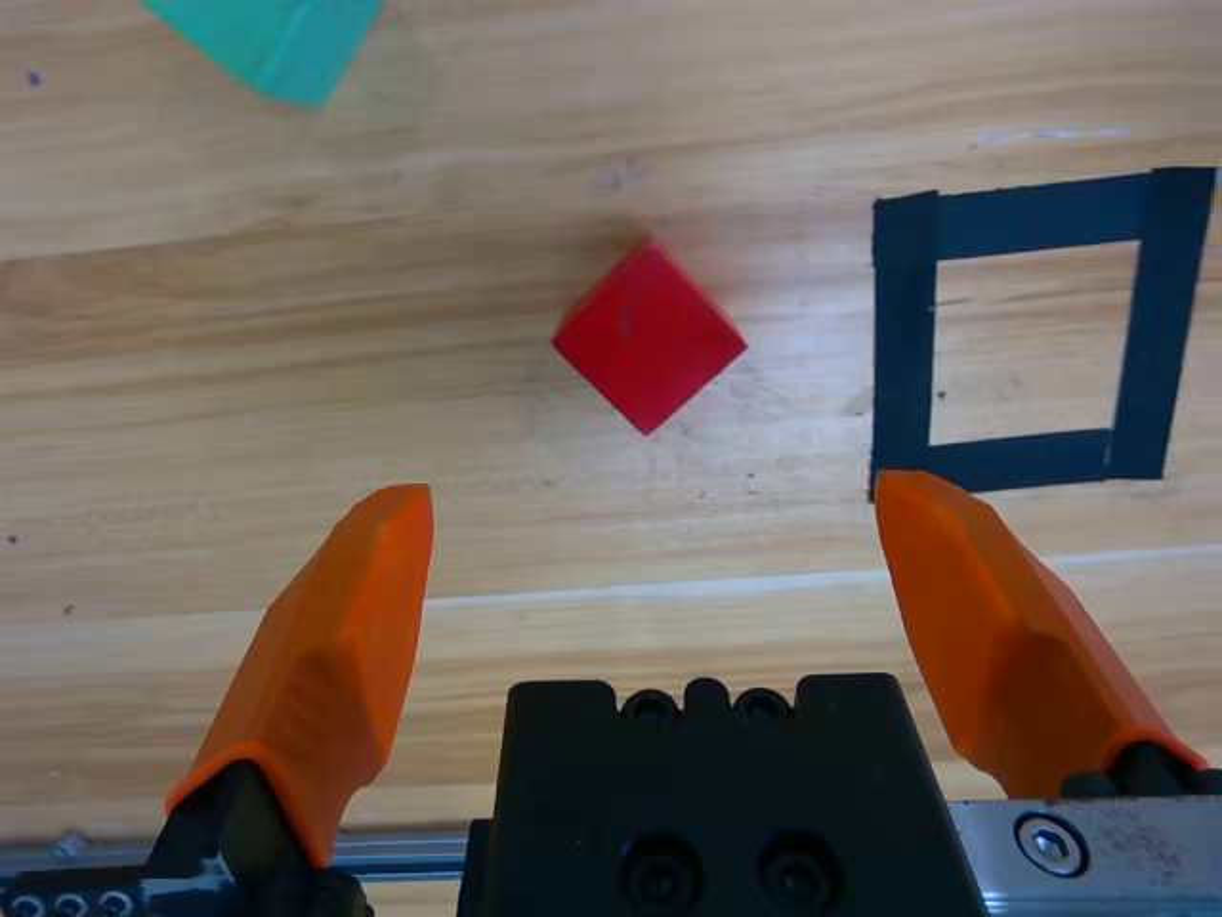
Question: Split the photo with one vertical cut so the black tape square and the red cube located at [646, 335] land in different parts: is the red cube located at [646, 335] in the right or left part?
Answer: left

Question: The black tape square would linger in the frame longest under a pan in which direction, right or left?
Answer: right

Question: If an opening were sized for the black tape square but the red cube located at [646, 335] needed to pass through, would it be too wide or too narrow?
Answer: too wide

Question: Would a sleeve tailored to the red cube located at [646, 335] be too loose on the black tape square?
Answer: no

